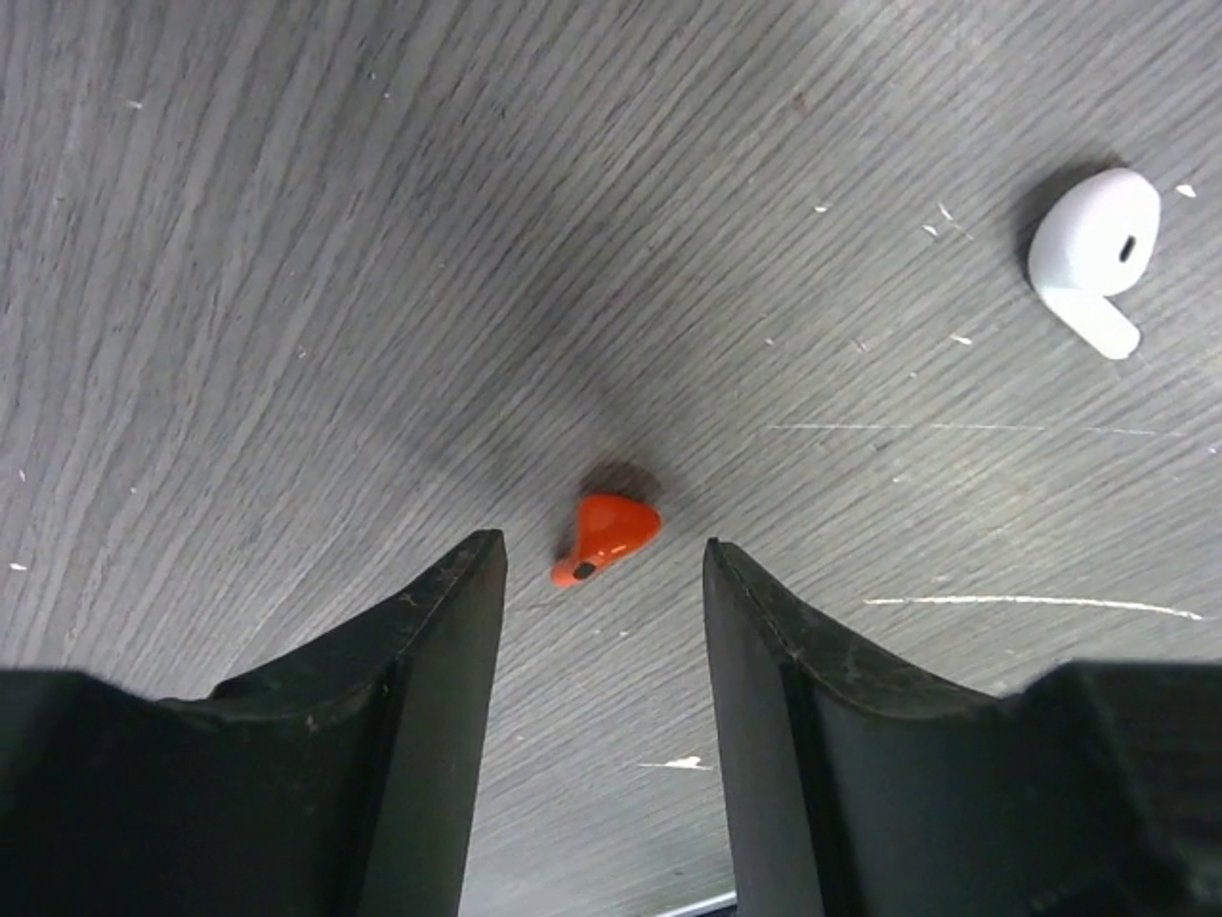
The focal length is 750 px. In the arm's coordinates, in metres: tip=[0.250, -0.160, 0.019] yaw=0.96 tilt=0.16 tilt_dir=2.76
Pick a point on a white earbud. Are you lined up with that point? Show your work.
White earbud: pixel (1093, 247)
Going straight down, the gripper lands at: (600, 545)
Offset right in the picture ≈ 0.065 m
Offset up in the picture ≈ 0.069 m
Picture right, in the arm's axes = (cos(yaw), sin(yaw)) = (cos(0.96), sin(0.96)) = (0.574, 0.819)
Picture up, in the arm's axes = (-sin(yaw), cos(yaw)) = (-0.819, 0.574)
Move = offset right × picture right + offset up × picture up = 0.065 × (0.574, 0.819) + 0.069 × (-0.819, 0.574) = (-0.019, 0.093) m
Goal = tip + move = (0.250, -0.160) + (-0.019, 0.093) = (0.231, -0.067) m
Length of the move = √((-0.019)² + 0.093²) = 0.095 m
Lined up (within 0.02 m)? 0.095 ≥ 0.02, so no
